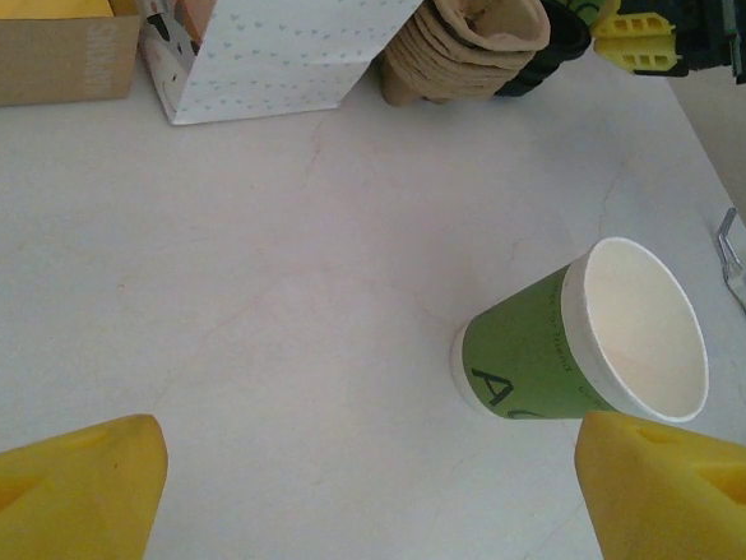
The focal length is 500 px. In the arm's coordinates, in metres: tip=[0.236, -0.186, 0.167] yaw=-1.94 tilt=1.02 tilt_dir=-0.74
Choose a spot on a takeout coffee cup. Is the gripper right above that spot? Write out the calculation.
Takeout coffee cup: at (552, 350)
Spot straight below the gripper: (188, 478)
Gap right in the picture ≈ 0.137 m
Gap up in the picture ≈ 0.052 m
Picture right, in the arm's axes = (cos(yaw), sin(yaw)) = (cos(-1.94), sin(-1.94)) = (-0.361, -0.933)
Picture up, in the arm's axes = (-sin(yaw), cos(yaw)) = (0.933, -0.361)
Move = gap right × picture right + gap up × picture up = 0.137 × (-0.361, -0.933) + 0.052 × (0.933, -0.361) = (-0.001, -0.147) m
Target = tip + move = (0.236, -0.186) + (-0.001, -0.147) = (0.235, -0.333) m
Length of the move = √((-0.001)² + (-0.147)²) = 0.147 m
Lined up (within 0.02 m)? 0.147 ≥ 0.02, so no
